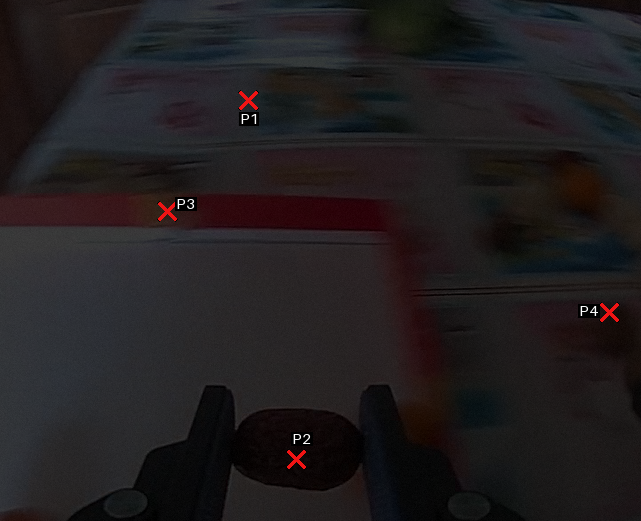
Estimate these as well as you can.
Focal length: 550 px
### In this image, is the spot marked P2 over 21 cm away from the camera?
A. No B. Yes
A. No

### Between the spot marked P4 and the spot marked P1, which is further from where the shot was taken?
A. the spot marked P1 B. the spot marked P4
A. the spot marked P1

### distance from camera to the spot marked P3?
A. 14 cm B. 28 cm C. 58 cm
B. 28 cm

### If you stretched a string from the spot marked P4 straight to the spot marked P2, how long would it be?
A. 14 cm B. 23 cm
B. 23 cm

